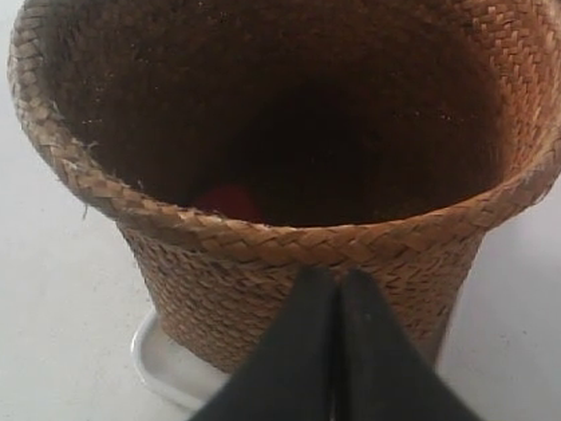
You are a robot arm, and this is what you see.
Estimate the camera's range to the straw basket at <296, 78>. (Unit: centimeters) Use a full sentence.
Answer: The straw basket at <296, 78> lies at roughly 48 cm from the camera.
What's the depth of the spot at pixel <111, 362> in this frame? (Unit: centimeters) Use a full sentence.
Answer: From where the picture was taken, the spot at pixel <111, 362> is about 45 cm away.
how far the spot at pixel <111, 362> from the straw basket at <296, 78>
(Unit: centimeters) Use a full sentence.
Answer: Taking depth into account, the spot at pixel <111, 362> and the straw basket at <296, 78> are 23 cm apart.
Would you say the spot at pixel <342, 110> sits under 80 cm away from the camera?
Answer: yes
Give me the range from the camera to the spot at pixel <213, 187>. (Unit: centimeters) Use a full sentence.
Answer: From where the picture was taken, the spot at pixel <213, 187> is about 50 cm away.
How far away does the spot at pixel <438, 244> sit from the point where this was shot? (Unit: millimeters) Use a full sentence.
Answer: The spot at pixel <438, 244> is at a depth of 231 mm.
